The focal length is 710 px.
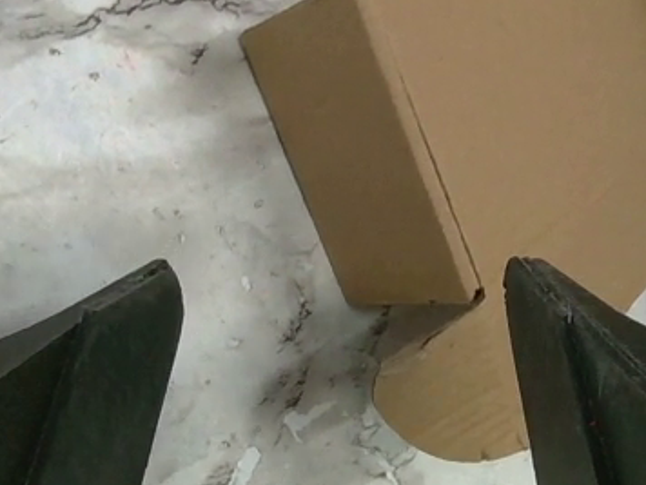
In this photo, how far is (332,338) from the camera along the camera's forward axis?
0.743 ft

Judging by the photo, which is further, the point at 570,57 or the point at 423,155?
the point at 570,57

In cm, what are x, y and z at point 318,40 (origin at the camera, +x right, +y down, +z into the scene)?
(-0.1, -5.5, 19.1)

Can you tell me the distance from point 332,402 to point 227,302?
0.159ft

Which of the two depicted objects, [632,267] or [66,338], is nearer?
[66,338]

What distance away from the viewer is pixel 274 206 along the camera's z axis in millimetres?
217

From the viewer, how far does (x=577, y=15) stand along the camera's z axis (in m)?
0.246

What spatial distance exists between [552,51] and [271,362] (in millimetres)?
136

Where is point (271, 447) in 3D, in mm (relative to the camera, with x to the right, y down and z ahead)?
(-14, 58, 208)

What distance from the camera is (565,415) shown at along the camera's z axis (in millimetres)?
107

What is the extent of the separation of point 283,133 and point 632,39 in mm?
157

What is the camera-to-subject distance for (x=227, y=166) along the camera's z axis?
208 millimetres

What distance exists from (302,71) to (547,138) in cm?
8.3

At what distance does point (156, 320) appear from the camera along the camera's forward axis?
135 millimetres

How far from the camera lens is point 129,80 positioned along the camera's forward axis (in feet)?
0.628

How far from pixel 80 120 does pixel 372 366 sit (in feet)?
0.388

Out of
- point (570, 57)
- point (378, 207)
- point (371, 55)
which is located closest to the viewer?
point (371, 55)

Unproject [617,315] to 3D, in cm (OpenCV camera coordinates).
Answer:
(4.5, 1.1, 10.7)

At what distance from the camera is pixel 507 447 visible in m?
0.196

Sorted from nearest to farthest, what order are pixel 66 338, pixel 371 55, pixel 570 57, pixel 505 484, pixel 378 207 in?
pixel 66 338
pixel 371 55
pixel 378 207
pixel 570 57
pixel 505 484

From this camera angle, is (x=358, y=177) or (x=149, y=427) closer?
(x=149, y=427)

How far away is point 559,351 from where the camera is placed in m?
0.109

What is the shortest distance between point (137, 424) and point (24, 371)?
0.127 feet
